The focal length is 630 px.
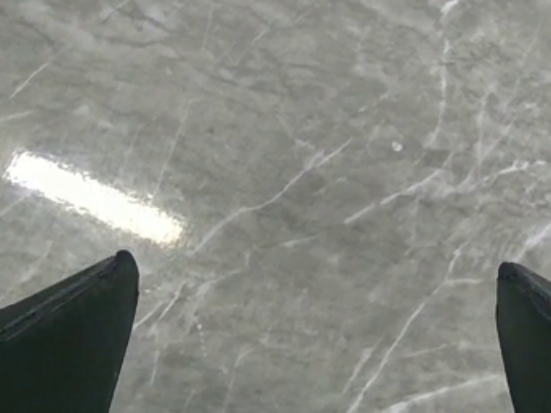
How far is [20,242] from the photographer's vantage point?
373 millimetres

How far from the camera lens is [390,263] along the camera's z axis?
422 millimetres

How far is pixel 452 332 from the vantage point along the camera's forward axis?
0.43 meters

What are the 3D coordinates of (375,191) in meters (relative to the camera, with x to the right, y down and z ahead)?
(0.069, -0.010, 0.426)

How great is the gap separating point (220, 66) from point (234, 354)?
0.602ft

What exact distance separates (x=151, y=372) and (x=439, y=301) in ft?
0.64

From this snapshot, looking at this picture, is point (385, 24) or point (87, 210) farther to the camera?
point (385, 24)

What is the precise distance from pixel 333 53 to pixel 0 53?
0.680 feet

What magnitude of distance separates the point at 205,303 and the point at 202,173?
0.08 m

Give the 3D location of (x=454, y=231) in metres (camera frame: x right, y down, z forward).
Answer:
(0.127, 0.018, 0.436)

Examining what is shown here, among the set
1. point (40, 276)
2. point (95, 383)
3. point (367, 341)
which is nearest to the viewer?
point (95, 383)

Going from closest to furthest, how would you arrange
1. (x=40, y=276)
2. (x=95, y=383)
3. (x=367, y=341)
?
1. (x=95, y=383)
2. (x=40, y=276)
3. (x=367, y=341)

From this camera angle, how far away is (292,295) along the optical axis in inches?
15.92

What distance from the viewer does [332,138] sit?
1.388ft

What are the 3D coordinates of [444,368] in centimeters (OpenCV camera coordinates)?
(11.6, 11.2, 42.2)

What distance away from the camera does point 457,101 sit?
44.8 centimetres

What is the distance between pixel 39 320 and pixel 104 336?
0.03m

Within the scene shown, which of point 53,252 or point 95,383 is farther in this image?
point 53,252

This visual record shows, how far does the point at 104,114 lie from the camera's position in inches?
15.41

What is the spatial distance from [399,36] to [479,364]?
240mm

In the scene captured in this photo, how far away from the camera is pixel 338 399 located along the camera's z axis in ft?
1.32

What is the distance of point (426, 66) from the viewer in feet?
1.46
